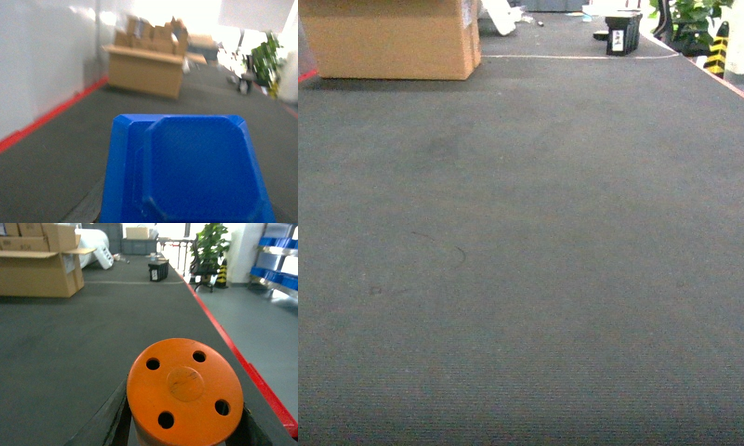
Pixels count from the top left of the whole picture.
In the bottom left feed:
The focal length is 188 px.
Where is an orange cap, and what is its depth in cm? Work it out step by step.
Location: (185, 391)
Edges: (127, 392), (242, 392)
Size in pixels = 242 − 127 = 115 px
Actual size ≈ 4.4 cm
Depth = focal length × actual size ÷ size in pixels = 188 × 4.4 ÷ 115 = 7.2 cm
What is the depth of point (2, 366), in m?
0.560
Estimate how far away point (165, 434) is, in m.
0.062
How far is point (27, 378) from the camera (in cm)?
51.7
